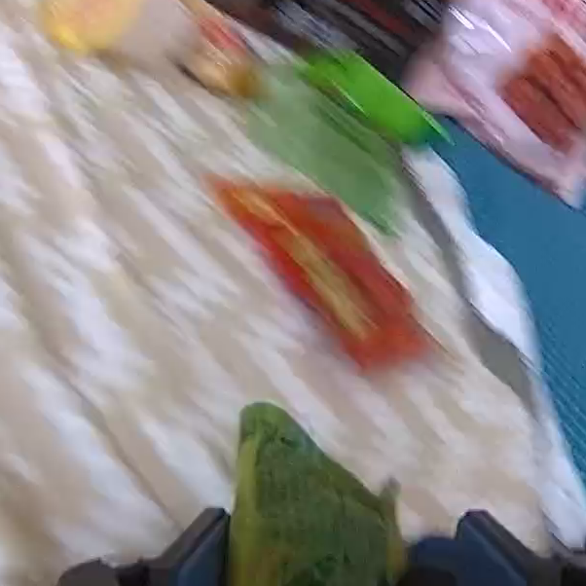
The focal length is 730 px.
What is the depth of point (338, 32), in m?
0.41
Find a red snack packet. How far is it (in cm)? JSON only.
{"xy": [320, 255], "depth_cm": 25.3}
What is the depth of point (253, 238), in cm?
24.0
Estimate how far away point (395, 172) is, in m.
0.32
